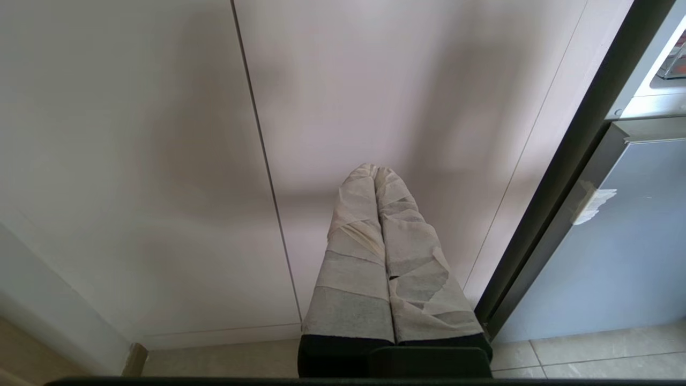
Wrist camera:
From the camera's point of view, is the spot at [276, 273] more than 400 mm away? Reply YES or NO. YES
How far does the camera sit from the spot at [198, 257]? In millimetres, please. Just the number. 752
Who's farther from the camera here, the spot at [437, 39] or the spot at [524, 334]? spot at [524, 334]
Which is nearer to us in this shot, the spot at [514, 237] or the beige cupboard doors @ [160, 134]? beige cupboard doors @ [160, 134]
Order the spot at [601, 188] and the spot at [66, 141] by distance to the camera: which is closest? spot at [66, 141]
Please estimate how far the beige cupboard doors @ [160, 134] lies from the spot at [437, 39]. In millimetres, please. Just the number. 421
